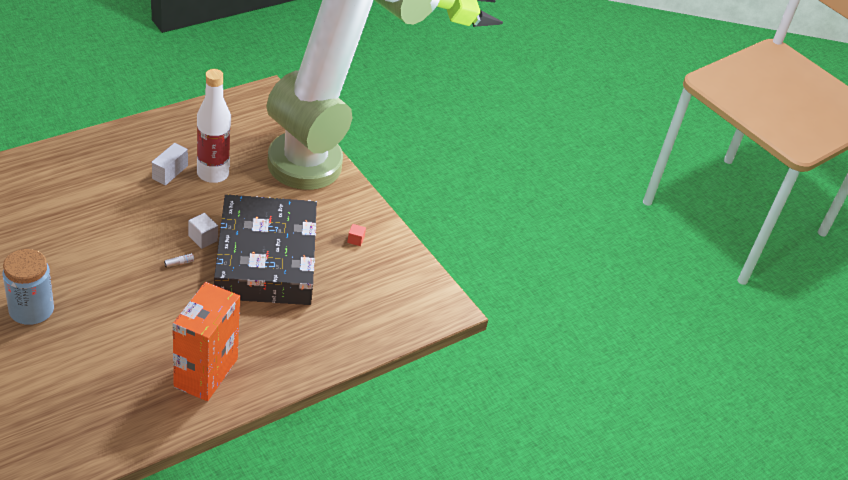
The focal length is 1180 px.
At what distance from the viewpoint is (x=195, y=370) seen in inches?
71.88

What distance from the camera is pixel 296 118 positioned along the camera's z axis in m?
2.149

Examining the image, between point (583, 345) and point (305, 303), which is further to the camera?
point (583, 345)

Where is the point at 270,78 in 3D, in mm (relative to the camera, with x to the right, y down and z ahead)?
(-322, -338, 2476)

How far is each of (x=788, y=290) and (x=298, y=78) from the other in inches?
71.30

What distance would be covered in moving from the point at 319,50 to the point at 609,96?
199.3 centimetres

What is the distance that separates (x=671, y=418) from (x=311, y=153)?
1282mm

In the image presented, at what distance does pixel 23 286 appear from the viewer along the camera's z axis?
6.105 feet

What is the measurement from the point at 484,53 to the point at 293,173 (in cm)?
189.8

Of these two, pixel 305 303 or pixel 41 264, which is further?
pixel 305 303

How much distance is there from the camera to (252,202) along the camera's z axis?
2.126 metres

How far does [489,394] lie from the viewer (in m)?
2.954

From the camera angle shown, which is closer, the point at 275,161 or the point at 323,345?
the point at 323,345

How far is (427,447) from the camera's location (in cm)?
281.4

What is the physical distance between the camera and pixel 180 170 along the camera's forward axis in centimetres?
223.2

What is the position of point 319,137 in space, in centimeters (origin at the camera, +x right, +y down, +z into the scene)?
(-19.2, -18.8, 216.8)

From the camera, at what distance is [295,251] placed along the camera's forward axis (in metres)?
2.053
